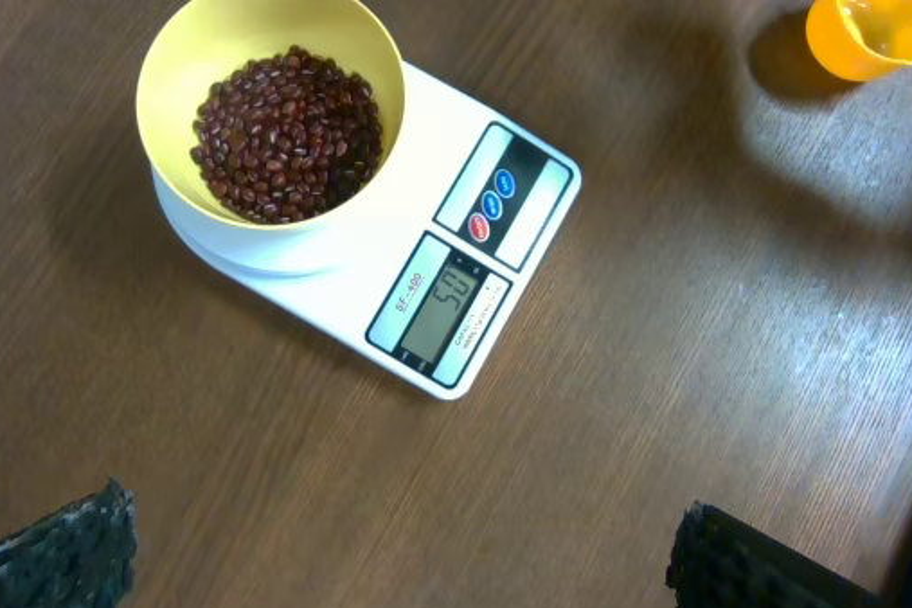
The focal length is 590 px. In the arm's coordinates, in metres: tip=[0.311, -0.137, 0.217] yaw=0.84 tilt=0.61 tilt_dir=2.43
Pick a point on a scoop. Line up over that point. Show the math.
Scoop: at (869, 33)
Where the gripper would land: (415, 450)
Error right in the image: about 0.272 m
Error up in the image: about 0.251 m
Image right, in the arm's axes = (cos(yaw), sin(yaw)) = (cos(0.84), sin(0.84)) = (0.667, 0.745)
Image up, in the arm's axes = (-sin(yaw), cos(yaw)) = (-0.745, 0.667)
Move = error right * image right + error up * image up = 0.272 * (0.667, 0.745) + 0.251 * (-0.745, 0.667) = (-0.006, 0.370) m
New position = tip + move = (0.311, -0.137) + (-0.006, 0.370) = (0.305, 0.233) m
Length of the move = sqrt((-0.006)^2 + 0.370^2) = 0.370 m
Lined up before moving (within 0.02 m)? 0.370 >= 0.02, so no
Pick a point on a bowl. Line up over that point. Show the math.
Bowl: at (175, 72)
Where the gripper would land: (415, 450)
Error right in the image: about -0.115 m
Error up in the image: about 0.176 m
Image right, in the arm's axes = (cos(yaw), sin(yaw)) = (cos(0.84), sin(0.84)) = (0.667, 0.745)
Image up, in the arm's axes = (-sin(yaw), cos(yaw)) = (-0.745, 0.667)
Move = error right * image right + error up * image up = -0.115 * (0.667, 0.745) + 0.176 * (-0.745, 0.667) = (-0.208, 0.032) m
New position = tip + move = (0.311, -0.137) + (-0.208, 0.032) = (0.103, -0.105) m
Length of the move = sqrt((-0.208)^2 + 0.032^2) = 0.210 m
Lined up before moving (within 0.02 m)? 0.210 >= 0.02, so no
